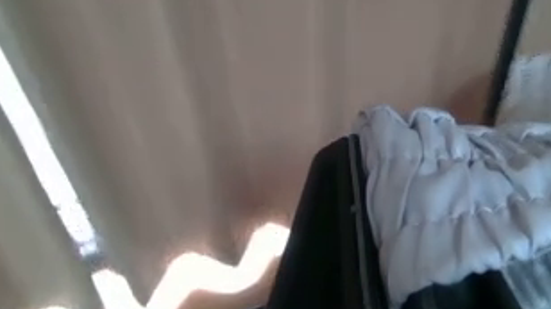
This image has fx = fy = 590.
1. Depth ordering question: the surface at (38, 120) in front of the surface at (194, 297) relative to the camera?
Yep.
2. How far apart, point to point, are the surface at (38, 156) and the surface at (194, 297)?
43.4 centimeters.
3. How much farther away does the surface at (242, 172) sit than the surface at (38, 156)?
16.7 centimeters.
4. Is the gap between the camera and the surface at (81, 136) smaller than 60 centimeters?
Nope.
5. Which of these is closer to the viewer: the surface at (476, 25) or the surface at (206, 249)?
The surface at (476, 25).
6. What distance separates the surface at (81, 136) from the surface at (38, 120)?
6.3 centimeters.
